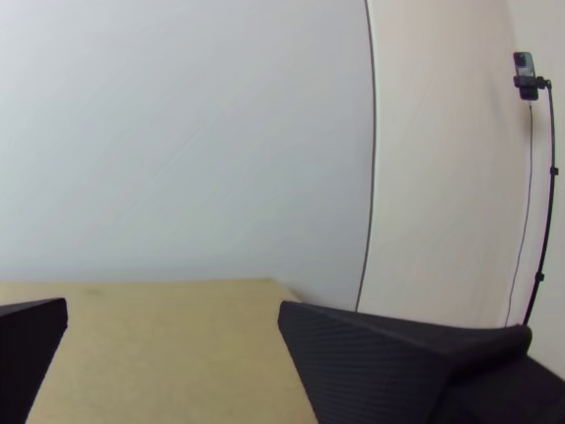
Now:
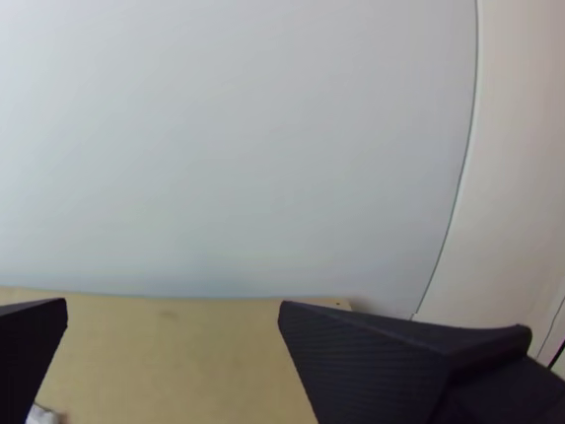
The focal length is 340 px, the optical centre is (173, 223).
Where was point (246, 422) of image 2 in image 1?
[172, 361]
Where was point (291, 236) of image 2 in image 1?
[211, 218]
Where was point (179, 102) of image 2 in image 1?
[105, 96]
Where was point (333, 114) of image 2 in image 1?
[240, 104]
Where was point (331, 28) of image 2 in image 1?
[234, 34]
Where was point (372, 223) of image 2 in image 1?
[291, 205]
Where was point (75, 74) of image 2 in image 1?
[21, 74]
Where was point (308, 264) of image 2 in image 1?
[232, 248]
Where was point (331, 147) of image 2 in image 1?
[241, 133]
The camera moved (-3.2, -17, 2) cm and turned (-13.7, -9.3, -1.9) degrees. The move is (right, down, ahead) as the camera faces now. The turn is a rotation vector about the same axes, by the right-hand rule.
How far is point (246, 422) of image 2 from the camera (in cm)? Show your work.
In image 1: (172, 361)
Lens distortion: too large to triangulate
Estimated depth ≈ 34.0 cm
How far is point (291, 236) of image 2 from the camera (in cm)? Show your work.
In image 1: (211, 218)
Lens distortion: small
With the camera's turn undone = (211, 218) rotated by (13.7, 9.3, 1.9) degrees = (273, 135)
Parallax in y = 135 − 236 = -101 px
Pixels from centre = 135 − 223 = -88 px
Depth = (focal length × move down − pixels from centre × move ahead) ÷ parallax = (340 × (-17) − (-88) × 2) ÷ (-101) = (-5780 − (-176)) ÷ (-101) = -5604 ÷ (-101) = 55.5 cm
